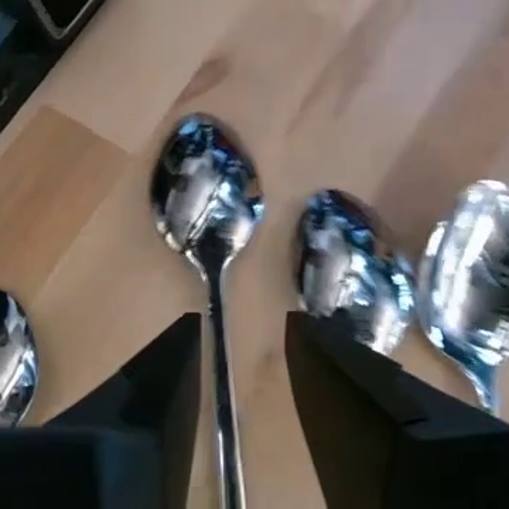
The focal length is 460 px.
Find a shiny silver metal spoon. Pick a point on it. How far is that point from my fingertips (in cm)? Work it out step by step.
Where the fingertips would meet: pixel (250, 334), depth ~ 10.9 cm
Shiny silver metal spoon: pixel (480, 259), depth ~ 16.1 cm
Ahead = object depth - fingertip depth = 16.1 - 10.9 = 5.2 cm
Right of the fingertips ~ 8.7 cm
Down from the fingertips ~ -1.7 cm
Straight-line distance = sqrt(ahead**2 + right**2 + down**2) = sqrt(5.2**2 + 8.7**2 + (-1.7)**2) = 10.3 cm
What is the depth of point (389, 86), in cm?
18.0
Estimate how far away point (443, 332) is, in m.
0.160
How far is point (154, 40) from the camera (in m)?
0.189
